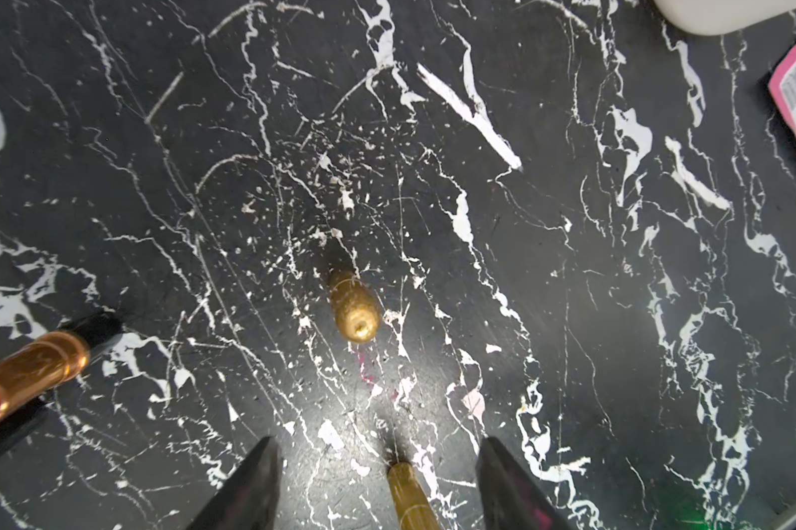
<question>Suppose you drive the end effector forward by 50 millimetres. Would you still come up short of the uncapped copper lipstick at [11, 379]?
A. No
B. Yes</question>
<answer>A.</answer>
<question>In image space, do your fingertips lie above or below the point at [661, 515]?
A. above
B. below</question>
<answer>A.</answer>
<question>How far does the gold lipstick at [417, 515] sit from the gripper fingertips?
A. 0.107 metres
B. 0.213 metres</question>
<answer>A.</answer>
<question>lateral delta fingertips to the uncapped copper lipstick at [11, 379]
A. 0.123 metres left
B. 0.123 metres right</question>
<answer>A.</answer>
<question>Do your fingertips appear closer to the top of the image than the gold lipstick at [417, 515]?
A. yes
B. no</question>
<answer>A.</answer>
